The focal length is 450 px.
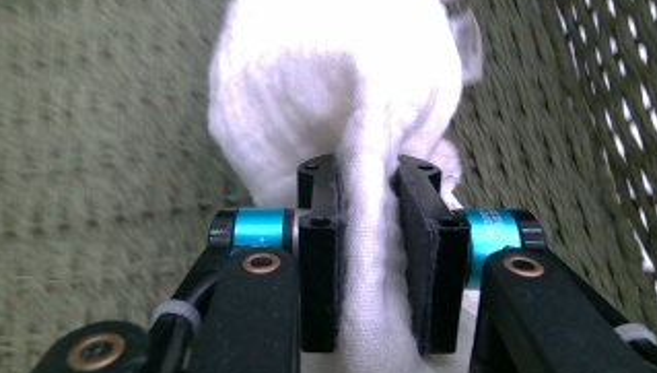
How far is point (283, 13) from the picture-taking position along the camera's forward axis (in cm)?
12.8

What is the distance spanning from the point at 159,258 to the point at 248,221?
92mm

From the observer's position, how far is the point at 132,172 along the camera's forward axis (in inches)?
6.74

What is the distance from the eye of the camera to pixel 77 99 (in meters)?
0.179

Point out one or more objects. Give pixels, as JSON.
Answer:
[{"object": "white cloth", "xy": [338, 56]}]

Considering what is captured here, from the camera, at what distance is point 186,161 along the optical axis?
0.566ft

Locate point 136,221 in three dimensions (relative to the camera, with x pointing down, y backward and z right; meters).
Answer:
(0.013, -0.166, -0.071)

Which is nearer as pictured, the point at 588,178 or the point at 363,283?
the point at 363,283

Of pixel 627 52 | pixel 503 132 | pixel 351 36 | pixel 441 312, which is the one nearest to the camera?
pixel 441 312

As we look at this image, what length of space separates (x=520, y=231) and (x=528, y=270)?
0.043 feet

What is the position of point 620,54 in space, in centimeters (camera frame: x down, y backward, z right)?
(-4.7, -15.7, 10.4)

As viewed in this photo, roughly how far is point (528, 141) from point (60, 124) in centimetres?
18.7

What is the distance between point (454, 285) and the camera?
0.082 metres

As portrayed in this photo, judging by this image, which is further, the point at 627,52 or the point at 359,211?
the point at 627,52

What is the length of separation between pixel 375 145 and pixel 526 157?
0.307 feet

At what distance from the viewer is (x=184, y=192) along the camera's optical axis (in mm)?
169

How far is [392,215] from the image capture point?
10.0 cm

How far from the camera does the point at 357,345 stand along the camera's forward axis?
3.36 inches
